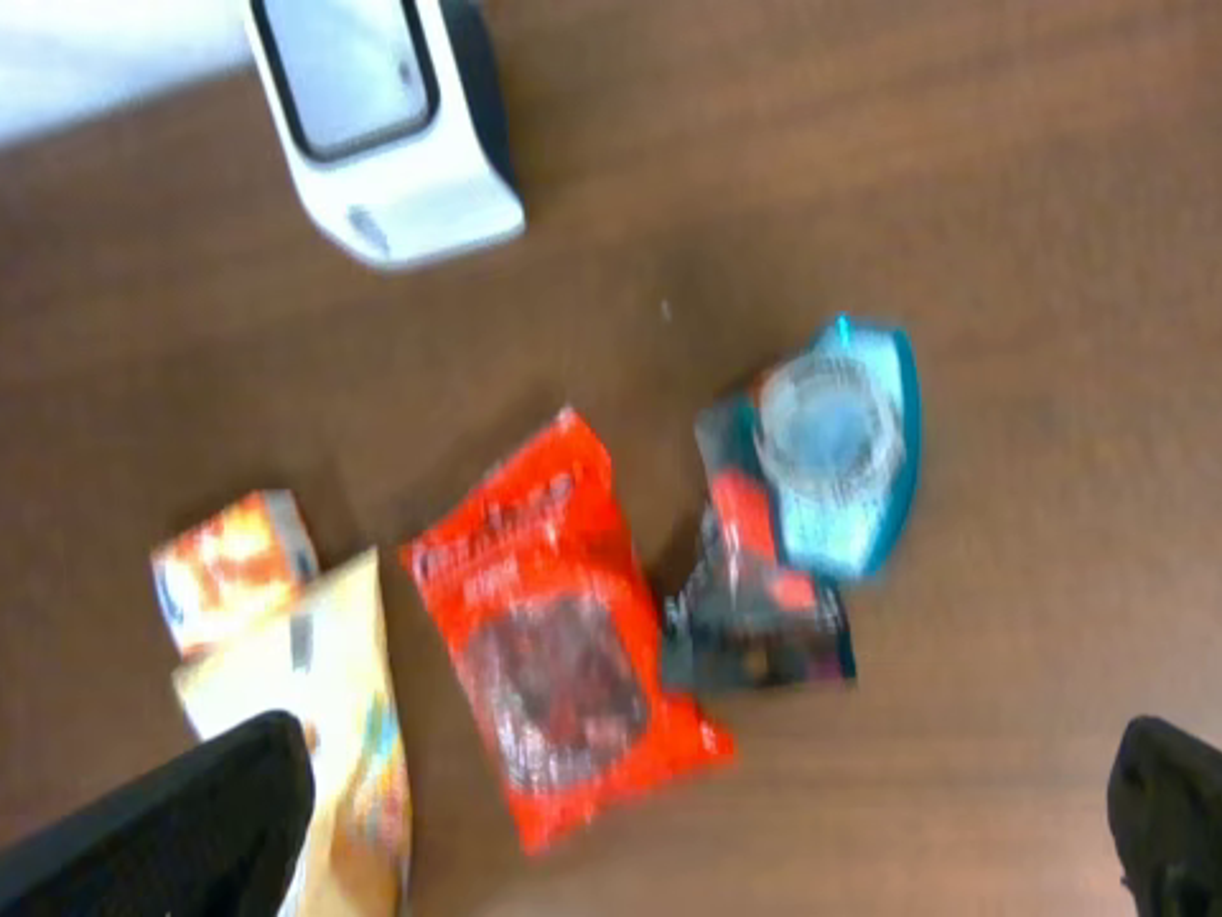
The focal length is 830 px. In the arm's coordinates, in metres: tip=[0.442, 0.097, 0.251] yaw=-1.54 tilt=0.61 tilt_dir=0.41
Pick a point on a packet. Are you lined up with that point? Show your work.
Packet: at (523, 569)
Where the gripper would land, going straight down: (864, 623)
Gap right in the picture ≈ -0.135 m
Gap up in the picture ≈ 0.022 m
Picture right, in the arm's axes = (cos(yaw), sin(yaw)) = (cos(-1.54), sin(-1.54)) = (0.031, -1.000)
Picture up, in the arm's axes = (-sin(yaw), cos(yaw)) = (1.000, 0.031)
Move = gap right × picture right + gap up × picture up = -0.135 × (0.031, -1.000) + 0.022 × (1.000, 0.031) = (0.018, 0.136) m
New position = tip + move = (0.442, 0.097) + (0.018, 0.136) = (0.460, 0.233) m
Distance to move = √(0.018² + 0.136²) = 0.137 m
Lined up (within 0.02 m)? 0.137 ≥ 0.02, so no
